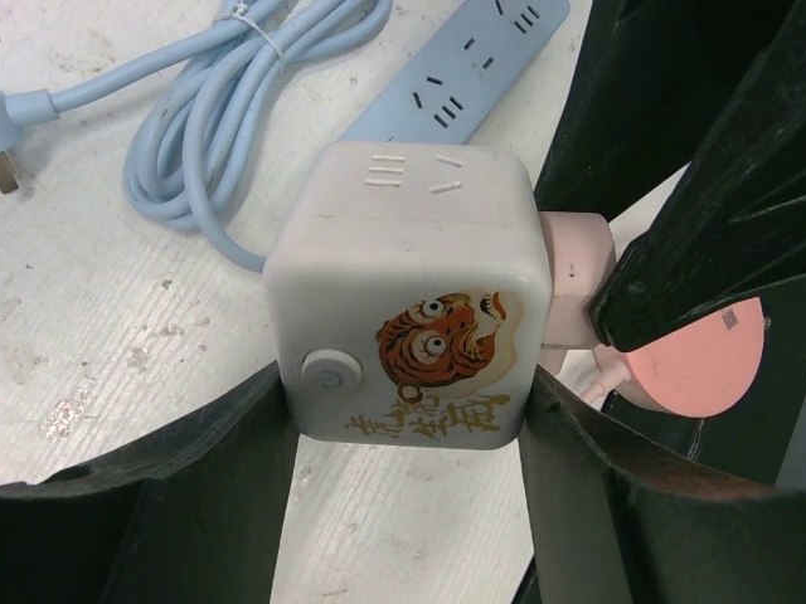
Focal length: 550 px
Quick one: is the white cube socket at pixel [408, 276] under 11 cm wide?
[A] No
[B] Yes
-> B
